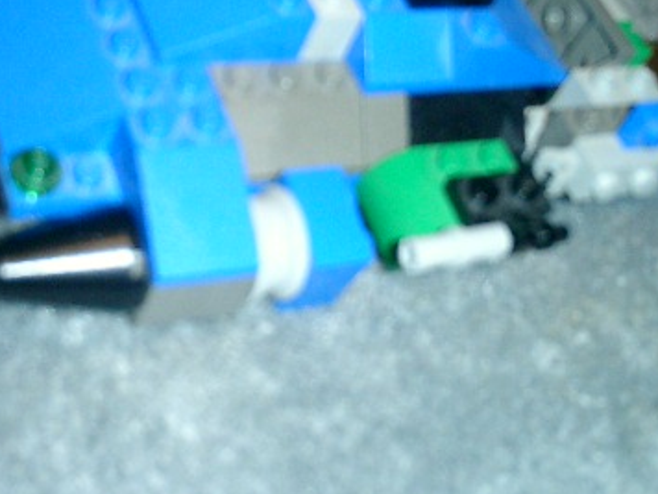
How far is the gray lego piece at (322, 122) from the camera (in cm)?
19.5
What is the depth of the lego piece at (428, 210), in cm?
19.6
